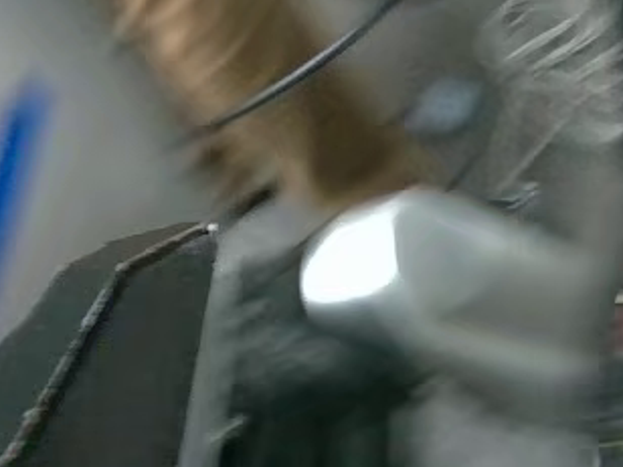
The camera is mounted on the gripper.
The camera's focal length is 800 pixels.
Q1. Which of these is closer to the viewer: pixel <176, 263> or pixel <359, 223>?
A1. Pixel <176, 263>.

Q2. Looking at this photo, what's the depth of pixel <90, 336>? No need to be exact.
A2. 7 cm.

Q3. What's the distance from my viewpoint to pixel <367, 298>? No need to be exact.
A3. 42 cm.

Q4. 10 cm: is pixel <13, 366> farther than that from the camera? Yes or no?
A4. No.

Q5. Quick sanity check: pixel <110, 316> more than 10 cm out from the camera? Yes or no?
A5. No.

Q6. Estimate how far from the lens pixel <114, 421> is. No need to be exact.
A6. 8 cm.

Q7. Could you tell me how far apart pixel <114, 421> and pixel <367, 298> really are? No need to be exact.
A7. 34 cm.

Q8. Measure how far pixel <176, 263> and pixel <90, 336> are from each other. No need to be exact.
A8. 2 cm.

